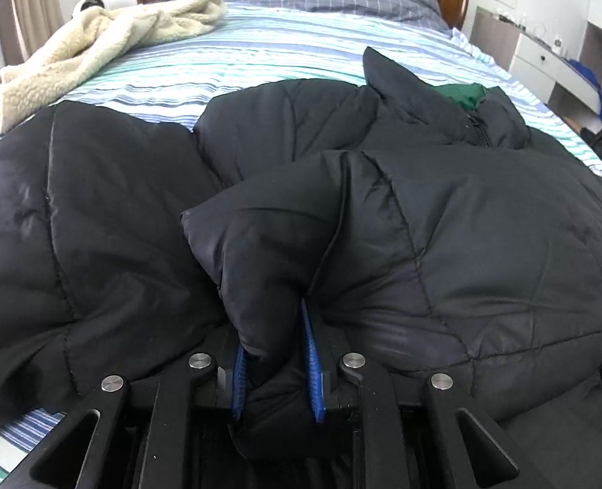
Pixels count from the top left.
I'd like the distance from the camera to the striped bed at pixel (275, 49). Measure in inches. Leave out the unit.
16.3

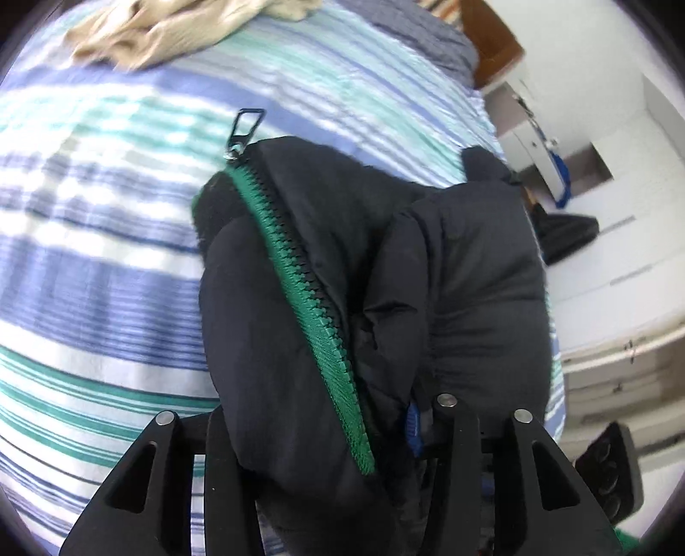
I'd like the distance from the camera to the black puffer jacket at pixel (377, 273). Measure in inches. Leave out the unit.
4.3

